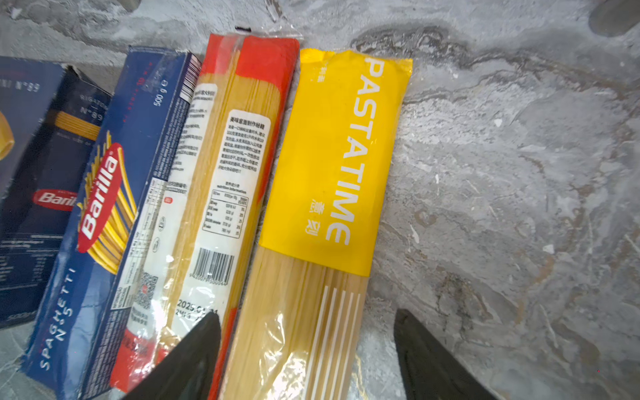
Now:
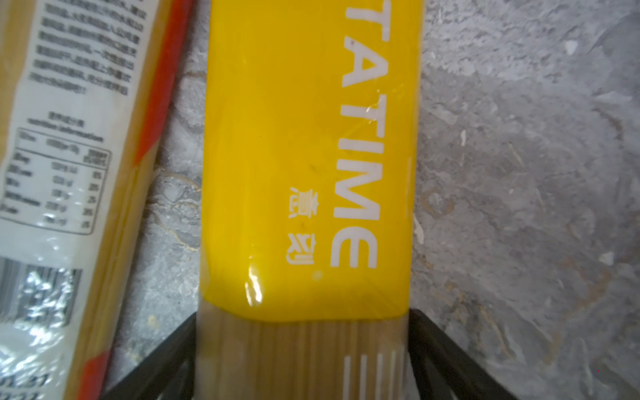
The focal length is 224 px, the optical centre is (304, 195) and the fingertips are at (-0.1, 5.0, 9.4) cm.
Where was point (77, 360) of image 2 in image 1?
[228, 306]
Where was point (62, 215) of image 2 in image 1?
[228, 228]
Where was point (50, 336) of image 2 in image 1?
[219, 290]
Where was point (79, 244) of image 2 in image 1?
[234, 243]
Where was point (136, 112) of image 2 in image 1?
[259, 179]
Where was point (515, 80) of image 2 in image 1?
[465, 144]
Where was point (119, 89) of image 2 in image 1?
[253, 169]
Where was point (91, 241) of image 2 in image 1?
[238, 242]
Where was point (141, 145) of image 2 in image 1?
[259, 194]
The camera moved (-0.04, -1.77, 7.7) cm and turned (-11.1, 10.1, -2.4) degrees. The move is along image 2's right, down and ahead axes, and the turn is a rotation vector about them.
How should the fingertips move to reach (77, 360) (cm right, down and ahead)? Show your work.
Match in image 1: (228, 306)
Lens distortion: small
With the camera's turn undone = (228, 306) rotated by (11.1, -10.1, 2.4) degrees = (184, 258)
Shift in x = 184 - 77 = 107 px
Pixels from centre = 184 - 304 = -120 px
Depth = (focal length · move right - pixels from centre · move ahead) / shift = (224 · (-0.04) - (-120) · 7.7) / 107 = (-8.96 - (-924)) / 107 = 915.04 / 107 = 8.6 cm
Right of the camera ≈ -8.8 cm
Down from the camera ≈ 5.9 cm
From the fingertips = (right, down, depth) - fingertips = (-8.8, 5.9, 8.6) - (-0.1, 5.0, 9.4) = (-8.7, 0.9, -0.8) cm
Would closing now pinch that exact spot? no
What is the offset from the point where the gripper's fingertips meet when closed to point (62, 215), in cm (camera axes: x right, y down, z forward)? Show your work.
Match in image 1: (228, 228)
Lens distortion: small
With the camera's turn undone = (228, 228) rotated by (11.1, -10.1, 2.4) degrees = (181, 181)
Shift in x = 181 - 62 = 119 px
Pixels from centre = 181 - 304 = -123 px
Depth = (focal length · move right - pixels from centre · move ahead) / shift = (224 · (-0.04) - (-123) · 7.7) / 119 = (-8.96 - (-947.1)) / 119 = 938.14 / 119 = 7.9 cm
Right of the camera = (x - centre x) · depth / focal length = (62 - 304) · 7.9 / 224 = -8.5 cm
Down from the camera = (y - centre y) · depth / focal length = (215 - 195) · 7.9 / 224 = 0.7 cm
From the fingertips = (right, down, depth) - fingertips = (-8.5, 0.7, 7.9) - (-0.1, 5.0, 9.4) = (-8.4, -4.3, -1.5) cm
Would closing now pinch that exact spot? no
